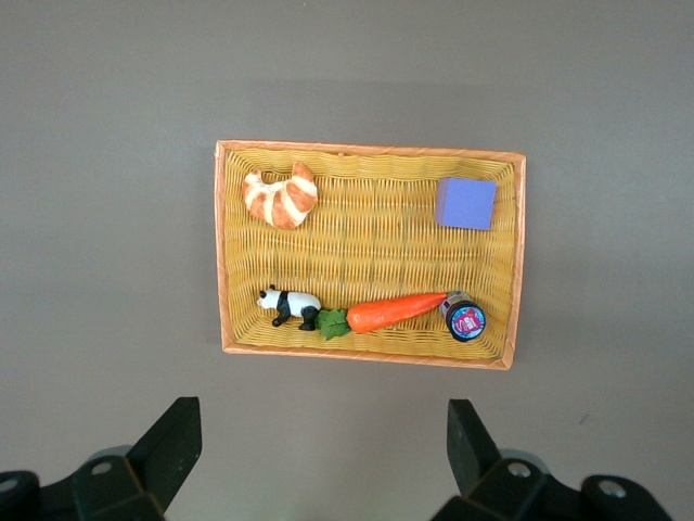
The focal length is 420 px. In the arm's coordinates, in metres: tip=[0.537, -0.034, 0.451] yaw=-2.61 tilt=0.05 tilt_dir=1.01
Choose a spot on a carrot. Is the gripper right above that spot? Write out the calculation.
Carrot: at (367, 317)
Going straight down, the gripper lands at: (357, 273)
Gap right in the image ~ 0.013 m
Gap up in the image ~ -0.059 m
Image right, in the arm's axes = (cos(yaw), sin(yaw)) = (cos(-2.61), sin(-2.61)) = (-0.862, -0.507)
Image up, in the arm's axes = (-sin(yaw), cos(yaw)) = (0.507, -0.862)
Move = gap right * image right + gap up * image up = 0.013 * (-0.862, -0.507) + (-0.059) * (0.507, -0.862) = (-0.041, 0.044) m
Goal = tip + move = (0.537, -0.034) + (-0.041, 0.044) = (0.496, 0.010) m
Length of the move = sqrt((-0.041)**2 + 0.044**2) = 0.060 m
Lined up (within 0.02 m)? 0.060 >= 0.02, so no
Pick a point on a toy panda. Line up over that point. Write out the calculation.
Toy panda: at (290, 303)
Going straight down, the gripper lands at: (357, 273)
Gap right in the image ~ -0.095 m
Gap up in the image ~ -0.038 m
Image right, in the arm's axes = (cos(yaw), sin(yaw)) = (cos(-2.61), sin(-2.61)) = (-0.862, -0.507)
Image up, in the arm's axes = (-sin(yaw), cos(yaw)) = (0.507, -0.862)
Move = gap right * image right + gap up * image up = -0.095 * (-0.862, -0.507) + (-0.038) * (0.507, -0.862) = (0.063, 0.081) m
Goal = tip + move = (0.537, -0.034) + (0.063, 0.081) = (0.600, 0.047) m
Length of the move = sqrt(0.063**2 + 0.081**2) = 0.103 m
Lined up before moving (within 0.02 m)? 0.103 >= 0.02, so no
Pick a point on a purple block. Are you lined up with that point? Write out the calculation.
Purple block: at (463, 200)
Going straight down, the gripper lands at: (357, 273)
Gap right in the image ~ 0.136 m
Gap up in the image ~ 0.100 m
Image right, in the arm's axes = (cos(yaw), sin(yaw)) = (cos(-2.61), sin(-2.61)) = (-0.862, -0.507)
Image up, in the arm's axes = (-sin(yaw), cos(yaw)) = (0.507, -0.862)
Move = gap right * image right + gap up * image up = 0.136 * (-0.862, -0.507) + 0.100 * (0.507, -0.862) = (-0.067, -0.155) m
Goal = tip + move = (0.537, -0.034) + (-0.067, -0.155) = (0.470, -0.189) m
Length of the move = sqrt((-0.067)**2 + (-0.155)**2) = 0.169 m
Lined up (within 0.02 m)? 0.169 >= 0.02, so no
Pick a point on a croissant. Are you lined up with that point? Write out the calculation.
Croissant: at (283, 203)
Going straight down, the gripper lands at: (357, 273)
Gap right in the image ~ -0.095 m
Gap up in the image ~ 0.100 m
Image right, in the arm's axes = (cos(yaw), sin(yaw)) = (cos(-2.61), sin(-2.61)) = (-0.862, -0.507)
Image up, in the arm's axes = (-sin(yaw), cos(yaw)) = (0.507, -0.862)
Move = gap right * image right + gap up * image up = -0.095 * (-0.862, -0.507) + 0.100 * (0.507, -0.862) = (0.133, -0.038) m
Goal = tip + move = (0.537, -0.034) + (0.133, -0.038) = (0.670, -0.072) m
Length of the move = sqrt(0.133**2 + (-0.038)**2) = 0.138 m
Lined up (within 0.02 m)? 0.138 >= 0.02, so no
